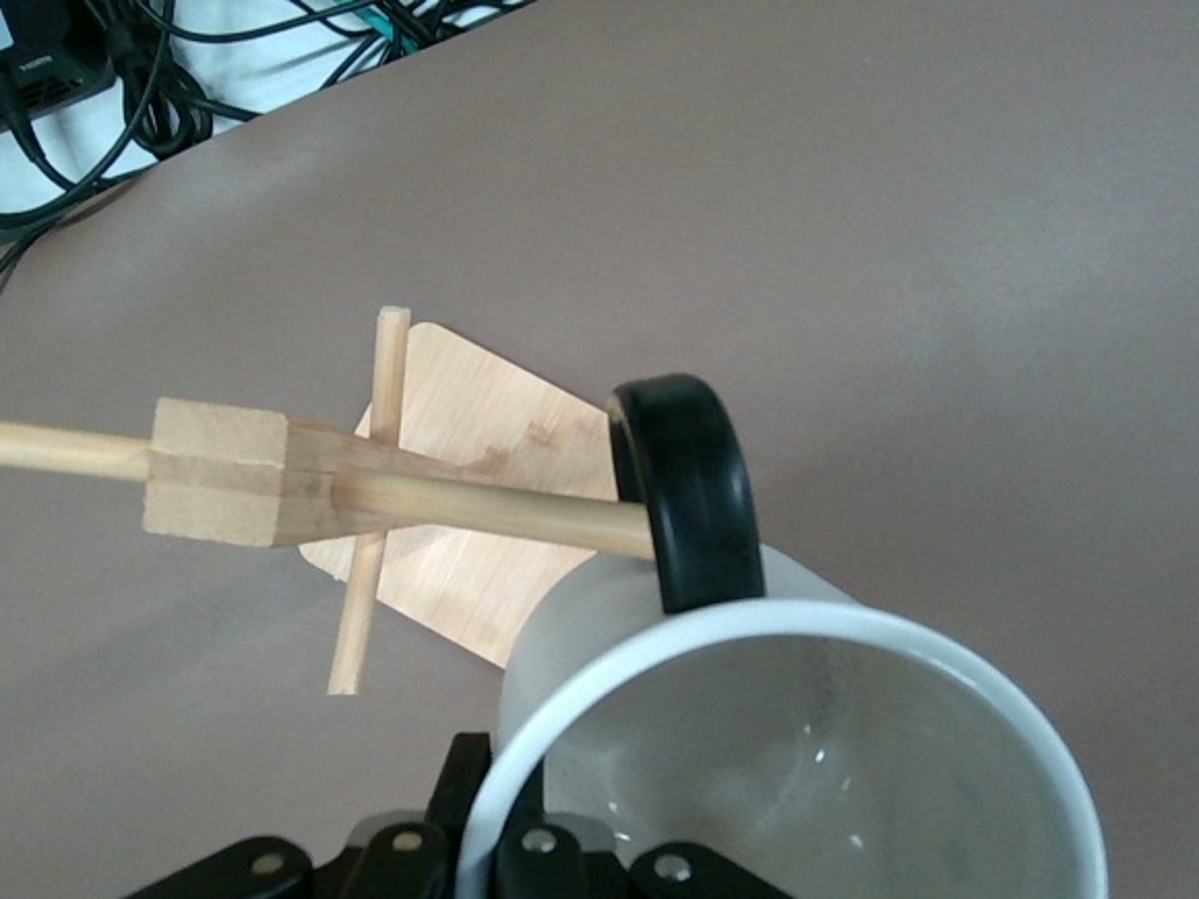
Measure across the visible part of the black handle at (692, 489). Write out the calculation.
Physical span ≈ 1.8 cm
Opposite edges: (635, 502), (748, 478)
Apparent span = sqrt((748 - 635)^2 + (502 - 478)^2) = 116 px
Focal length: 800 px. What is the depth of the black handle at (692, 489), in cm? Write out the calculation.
Depth = focal length * physical span / apparent span = 800 * 1.8 / 116 = 12.4 cm
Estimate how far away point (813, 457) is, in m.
0.473
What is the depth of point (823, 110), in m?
0.475
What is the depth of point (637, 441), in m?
0.129
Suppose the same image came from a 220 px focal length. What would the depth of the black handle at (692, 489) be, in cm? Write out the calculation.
Depth = focal length * physical span / apparent span = 220 * 1.8 / 116 = 3.4 cm
